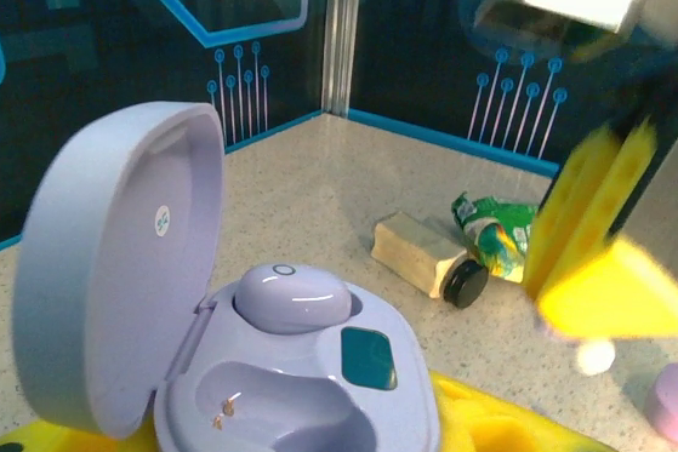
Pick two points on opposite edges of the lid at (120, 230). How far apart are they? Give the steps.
True size ≈ 4.1 cm
Edges: (81, 428), (146, 104)
Size in pixels = √((146 − 81)² + (428 − 104)²) = 330 px
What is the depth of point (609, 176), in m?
0.144
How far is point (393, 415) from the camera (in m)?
0.062
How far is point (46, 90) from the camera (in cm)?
49.0
